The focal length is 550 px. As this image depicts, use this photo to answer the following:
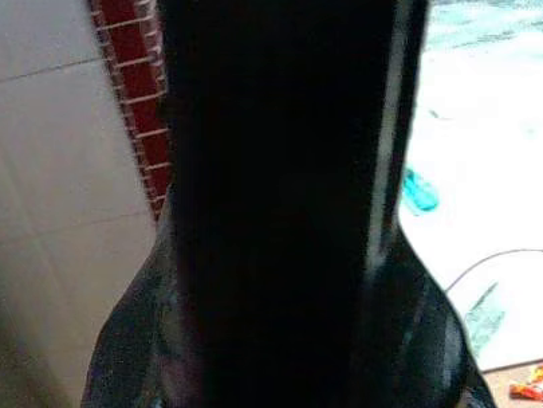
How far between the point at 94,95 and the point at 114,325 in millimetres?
687

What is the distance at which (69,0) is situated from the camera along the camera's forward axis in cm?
63.7

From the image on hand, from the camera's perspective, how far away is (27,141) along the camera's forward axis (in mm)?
729

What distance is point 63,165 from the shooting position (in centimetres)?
75.0

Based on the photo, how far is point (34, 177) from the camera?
2.484 ft

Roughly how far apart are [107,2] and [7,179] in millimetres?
300

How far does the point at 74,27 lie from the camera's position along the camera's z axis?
0.654 m

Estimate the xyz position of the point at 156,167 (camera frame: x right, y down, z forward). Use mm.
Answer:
(-163, -53, 760)

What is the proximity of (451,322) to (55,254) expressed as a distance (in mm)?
838

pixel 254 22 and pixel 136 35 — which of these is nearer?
pixel 254 22

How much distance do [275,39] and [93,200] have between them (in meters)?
0.776

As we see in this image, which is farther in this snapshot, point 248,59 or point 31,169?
point 31,169

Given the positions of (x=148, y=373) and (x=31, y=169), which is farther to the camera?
(x=31, y=169)

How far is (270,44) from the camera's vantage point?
0.052 metres

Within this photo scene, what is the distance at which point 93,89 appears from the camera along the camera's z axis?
696mm

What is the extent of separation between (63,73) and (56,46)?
0.035 meters

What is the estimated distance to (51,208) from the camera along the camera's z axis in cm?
78.5

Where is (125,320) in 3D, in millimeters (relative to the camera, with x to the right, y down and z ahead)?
(-18, 14, 67)

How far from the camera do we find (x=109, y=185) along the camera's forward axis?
770mm

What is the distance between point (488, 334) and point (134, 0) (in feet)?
3.057

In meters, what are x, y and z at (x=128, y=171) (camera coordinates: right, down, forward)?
(-0.204, -0.047, 0.760)
